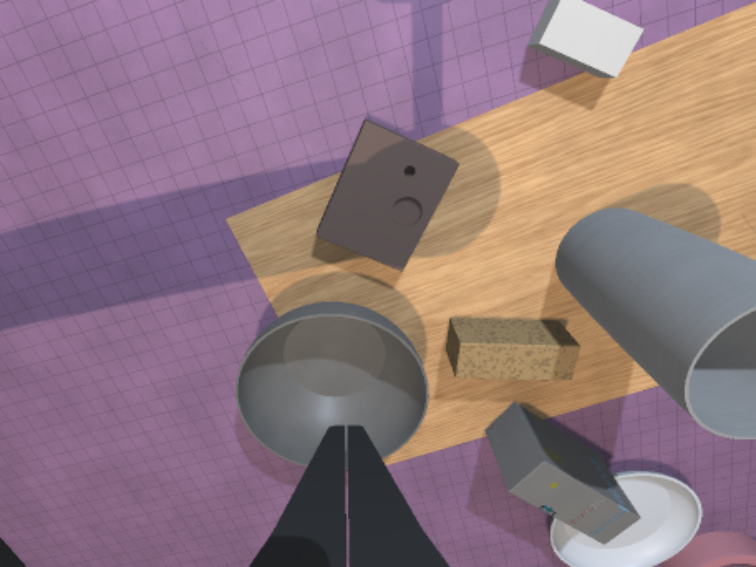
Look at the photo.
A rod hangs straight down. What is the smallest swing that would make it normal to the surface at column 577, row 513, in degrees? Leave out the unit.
0
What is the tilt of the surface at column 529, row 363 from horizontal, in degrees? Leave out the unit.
0
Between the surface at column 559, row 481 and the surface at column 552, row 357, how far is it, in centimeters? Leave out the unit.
9.5
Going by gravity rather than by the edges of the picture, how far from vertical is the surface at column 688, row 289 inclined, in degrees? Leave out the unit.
0
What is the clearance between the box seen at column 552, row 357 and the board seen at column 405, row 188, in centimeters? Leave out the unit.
6.3
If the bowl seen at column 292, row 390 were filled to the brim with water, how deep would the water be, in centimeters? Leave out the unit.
5.1
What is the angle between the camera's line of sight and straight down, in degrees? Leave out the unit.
26
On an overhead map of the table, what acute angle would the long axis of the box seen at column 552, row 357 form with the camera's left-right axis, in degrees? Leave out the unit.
3
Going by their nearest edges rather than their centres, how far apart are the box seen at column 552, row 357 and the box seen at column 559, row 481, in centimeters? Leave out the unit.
5.0
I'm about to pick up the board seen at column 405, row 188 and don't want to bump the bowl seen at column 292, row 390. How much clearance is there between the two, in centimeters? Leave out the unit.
3.3
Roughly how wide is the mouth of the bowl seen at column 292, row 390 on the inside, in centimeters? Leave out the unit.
13.1
